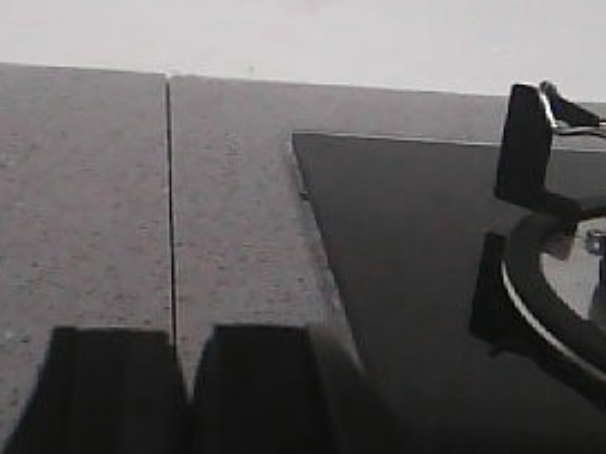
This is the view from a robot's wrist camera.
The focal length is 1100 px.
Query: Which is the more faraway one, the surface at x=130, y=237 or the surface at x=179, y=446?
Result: the surface at x=130, y=237
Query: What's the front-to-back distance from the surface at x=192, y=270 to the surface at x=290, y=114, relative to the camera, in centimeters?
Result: 17.7 cm
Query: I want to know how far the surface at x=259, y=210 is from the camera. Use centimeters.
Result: 47.3 cm
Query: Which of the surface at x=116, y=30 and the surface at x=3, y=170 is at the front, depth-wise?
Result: the surface at x=3, y=170
